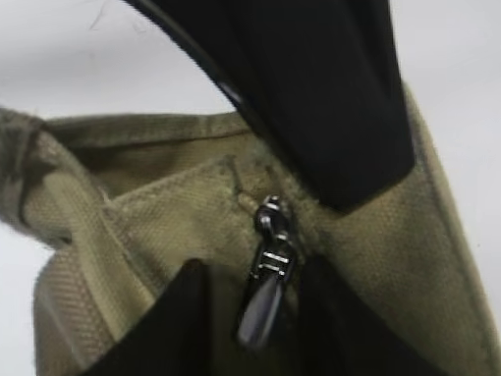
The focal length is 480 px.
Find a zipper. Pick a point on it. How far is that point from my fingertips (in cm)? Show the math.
Where the fingertips would meet: pixel (257, 300), depth ≈ 12.1 cm
Zipper: pixel (274, 262), depth ≈ 11.6 cm
Ahead = object depth - fingertip depth = 11.6 - 12.1 = -0.5 cm
Right of the fingertips ≈ 0.4 cm
Down from the fingertips ≈ -1.0 cm
Distance = sqrt(ahead^2 + right^2 + down^2) = sqrt((-0.5)^2 + 0.4^2 + (-1.0)^2) = 1.2 cm
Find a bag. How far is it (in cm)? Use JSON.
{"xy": [355, 310], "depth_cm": 9.2}
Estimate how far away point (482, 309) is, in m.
0.11
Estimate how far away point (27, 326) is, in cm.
28.0
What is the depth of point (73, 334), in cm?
12.0
